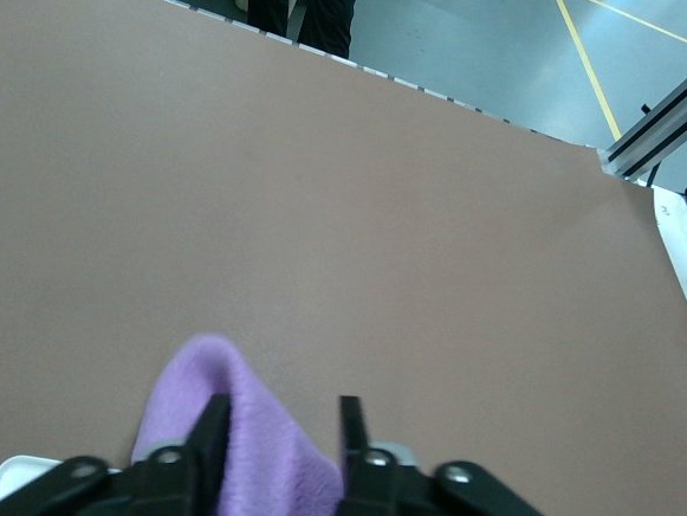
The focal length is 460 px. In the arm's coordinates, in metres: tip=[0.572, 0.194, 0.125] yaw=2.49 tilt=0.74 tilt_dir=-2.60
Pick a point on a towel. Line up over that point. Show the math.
Towel: at (258, 447)
Going straight down, the gripper lands at: (284, 437)
Gap right in the picture ≈ -0.011 m
Gap up in the picture ≈ -0.006 m
Picture right, in the arm's axes = (cos(yaw), sin(yaw)) = (cos(2.49), sin(2.49)) = (-0.795, 0.606)
Picture up, in the arm's axes = (-sin(yaw), cos(yaw)) = (-0.606, -0.795)
Move = gap right · picture right + gap up · picture up = -0.011 · (-0.795, 0.606) + (-0.006) · (-0.606, -0.795) = (0.012, -0.002) m
Target = tip + move = (0.572, 0.194) + (0.012, -0.002) = (0.584, 0.192) m
Distance to move = √(0.012² + (-0.002)²) = 0.012 m
Lined up already (within 0.02 m)? 0.012 < 0.02, so yes
